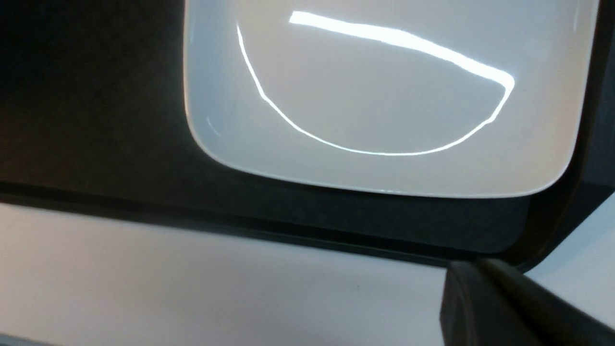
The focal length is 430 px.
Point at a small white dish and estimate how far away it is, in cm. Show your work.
Pixel: (394, 96)
Edge pixels: (185, 98), (583, 98)
Apparent size = 583 - 185 = 398 px
True size ≈ 24.4 cm
Distance = focal length × true size / apparent size = 430 × 24.4 / 398 = 26.4 cm
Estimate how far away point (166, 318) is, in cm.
28.6
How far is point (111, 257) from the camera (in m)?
0.28
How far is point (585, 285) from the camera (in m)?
0.29
